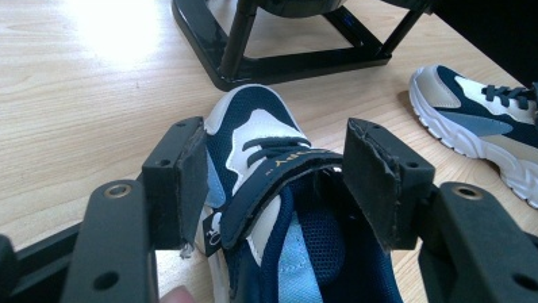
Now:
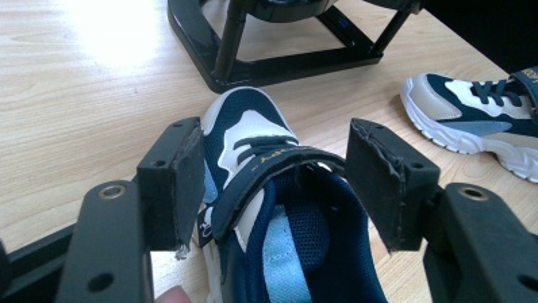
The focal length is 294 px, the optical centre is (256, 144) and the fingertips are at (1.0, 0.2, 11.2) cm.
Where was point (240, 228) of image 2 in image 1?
[253, 238]
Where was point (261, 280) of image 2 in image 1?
[276, 297]
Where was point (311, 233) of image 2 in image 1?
[326, 243]
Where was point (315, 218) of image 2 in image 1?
[330, 226]
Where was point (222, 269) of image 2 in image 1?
[231, 282]
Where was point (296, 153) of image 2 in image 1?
[314, 157]
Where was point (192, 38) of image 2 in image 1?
[197, 33]
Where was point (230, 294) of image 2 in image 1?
out of view
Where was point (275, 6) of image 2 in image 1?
out of view
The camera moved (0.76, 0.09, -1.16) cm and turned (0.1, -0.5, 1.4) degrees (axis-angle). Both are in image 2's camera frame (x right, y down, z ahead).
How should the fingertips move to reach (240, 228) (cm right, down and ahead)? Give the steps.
In image 1: (253, 238)
Lens distortion: small
Without the rotation = (253, 238) rotated by (-0.1, 0.5, -1.4) degrees = (258, 239)
Disparity in x = 258 - 240 = 18 px
Pixels from centre = 258 - 256 = 2 px
Depth = (focal length * move right - pixels from centre * move ahead) / disparity = (294 * 0.76 - 2 * (-1.16)) / 18 = (223.44 - (-2.32)) / 18 = 225.76 / 18 = 12.5 cm
Right of the camera = (x - centre x) * depth / focal length = (240 - 256) * 12.5 / 294 = -0.7 cm
Down from the camera = (y - centre y) * depth / focal length = (228 - 144) * 12.5 / 294 = 3.6 cm
Offset = (right, down, depth) - fingertips = (-0.7, 3.6, 12.5) - (1.0, 0.2, 11.2) = (-1.7, 3.4, 1.3) cm
Between the fingers? no
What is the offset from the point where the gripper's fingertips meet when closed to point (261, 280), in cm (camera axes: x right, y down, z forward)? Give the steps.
In image 1: (276, 297)
Lens distortion: small
Without the rotation = (276, 297) rotated by (-0.1, 0.5, -1.4) degrees = (282, 297)
Disparity in x = 282 - 261 = 21 px
Pixels from centre = 282 - 256 = 26 px
Depth = (focal length * move right - pixels from centre * move ahead) / disparity = (294 * 0.76 - 26 * (-1.16)) / 21 = (223.44 - (-30.16)) / 21 = 253.6 / 21 = 12.1 cm
Right of the camera = (x - centre x) * depth / focal length = (261 - 256) * 12.1 / 294 = 0.2 cm
Down from the camera = (y - centre y) * depth / focal length = (280 - 144) * 12.1 / 294 = 5.6 cm
Offset = (right, down, depth) - fingertips = (0.2, 5.6, 12.1) - (1.0, 0.2, 11.2) = (-0.8, 5.4, 0.9) cm
Between the fingers? no
